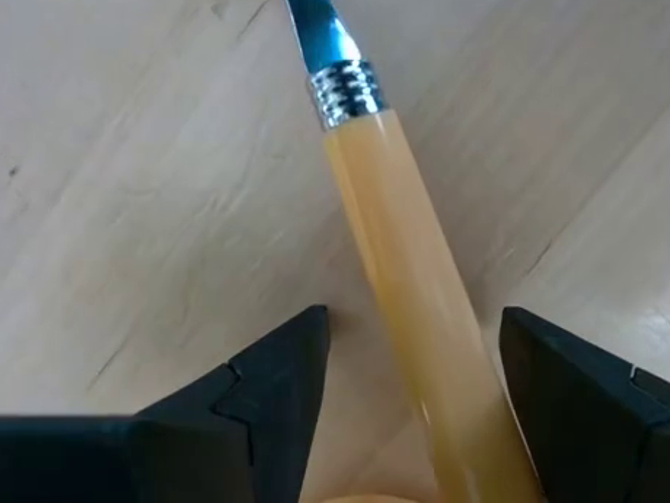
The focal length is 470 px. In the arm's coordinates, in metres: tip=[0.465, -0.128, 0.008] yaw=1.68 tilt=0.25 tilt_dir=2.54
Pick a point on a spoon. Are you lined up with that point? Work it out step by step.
Spoon: at (399, 283)
Spot straight below the gripper: (411, 327)
Error right in the image ≈ -0.007 m
Error up in the image ≈ 0.015 m
Image right, in the arm's axes = (cos(yaw), sin(yaw)) = (cos(1.68), sin(1.68)) = (-0.109, 0.994)
Image up, in the arm's axes = (-sin(yaw), cos(yaw)) = (-0.994, -0.109)
Move = error right · image right + error up · image up = -0.007 · (-0.109, 0.994) + 0.015 · (-0.994, -0.109) = (-0.014, -0.009) m
New position = tip + move = (0.465, -0.128) + (-0.014, -0.009) = (0.451, -0.137) m
Distance to move = √((-0.014)² + (-0.009)²) = 0.017 m
Lined up (within 0.02 m)? 0.017 < 0.02, so yes
